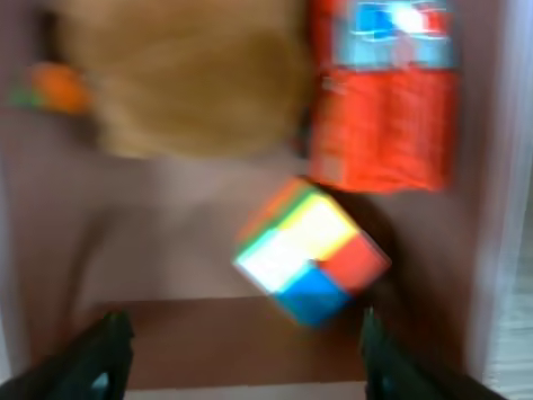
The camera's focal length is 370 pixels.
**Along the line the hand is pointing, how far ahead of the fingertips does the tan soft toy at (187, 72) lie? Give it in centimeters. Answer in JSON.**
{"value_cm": 6.5}

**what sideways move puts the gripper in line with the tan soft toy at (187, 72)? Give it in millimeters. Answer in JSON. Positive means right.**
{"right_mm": -21}

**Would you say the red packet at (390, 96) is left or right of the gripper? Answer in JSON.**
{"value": "right"}

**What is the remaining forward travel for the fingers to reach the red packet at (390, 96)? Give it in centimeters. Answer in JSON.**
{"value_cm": 7.0}

